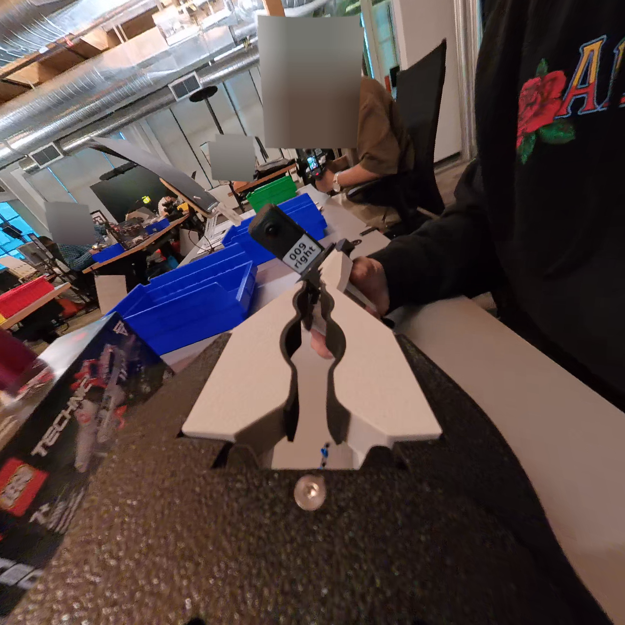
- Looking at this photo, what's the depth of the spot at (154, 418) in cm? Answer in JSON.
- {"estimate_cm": 7}
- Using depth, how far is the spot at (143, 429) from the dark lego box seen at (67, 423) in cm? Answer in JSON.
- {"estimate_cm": 26}
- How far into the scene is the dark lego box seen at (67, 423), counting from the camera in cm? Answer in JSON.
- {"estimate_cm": 24}
